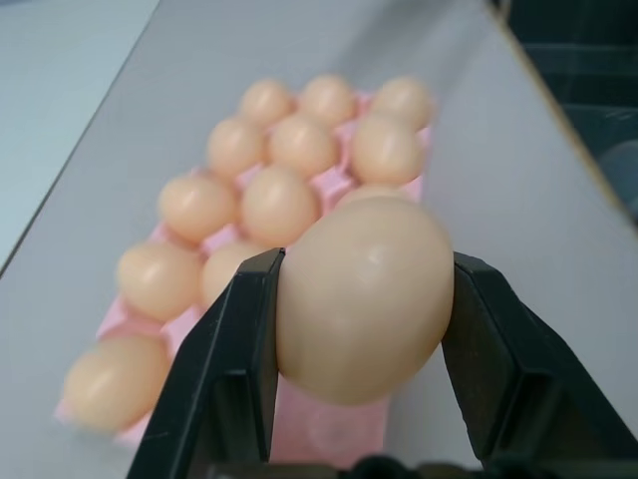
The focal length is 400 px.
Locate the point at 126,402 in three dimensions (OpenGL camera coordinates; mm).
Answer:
(-76, -64, -154)

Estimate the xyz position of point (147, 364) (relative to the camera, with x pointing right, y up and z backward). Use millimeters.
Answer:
(-71, -51, -163)

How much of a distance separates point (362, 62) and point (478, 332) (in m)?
0.313

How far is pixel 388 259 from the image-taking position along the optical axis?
7.8 cm

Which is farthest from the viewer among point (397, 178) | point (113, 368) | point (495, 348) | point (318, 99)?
point (318, 99)

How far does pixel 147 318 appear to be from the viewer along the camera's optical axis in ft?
0.593

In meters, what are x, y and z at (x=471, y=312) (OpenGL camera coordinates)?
(0.030, -0.014, -0.077)

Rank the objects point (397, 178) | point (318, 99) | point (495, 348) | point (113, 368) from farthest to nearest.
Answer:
point (318, 99) → point (397, 178) → point (113, 368) → point (495, 348)

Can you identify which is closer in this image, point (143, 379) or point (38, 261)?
point (143, 379)

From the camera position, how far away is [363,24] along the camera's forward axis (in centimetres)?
37.6

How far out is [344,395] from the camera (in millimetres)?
82

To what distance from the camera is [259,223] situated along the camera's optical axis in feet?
0.616

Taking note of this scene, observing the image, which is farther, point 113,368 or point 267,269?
point 113,368

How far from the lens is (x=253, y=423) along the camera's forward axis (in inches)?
2.61

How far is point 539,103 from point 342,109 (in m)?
0.140

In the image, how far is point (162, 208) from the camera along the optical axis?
7.99 inches

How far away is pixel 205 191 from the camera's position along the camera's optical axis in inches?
8.18

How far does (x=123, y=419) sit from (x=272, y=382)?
0.363 feet

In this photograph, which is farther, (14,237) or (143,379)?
(14,237)

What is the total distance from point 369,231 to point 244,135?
171 mm

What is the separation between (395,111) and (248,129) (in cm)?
8.7

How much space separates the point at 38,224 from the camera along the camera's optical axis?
282 mm

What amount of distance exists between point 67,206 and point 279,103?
0.176 metres
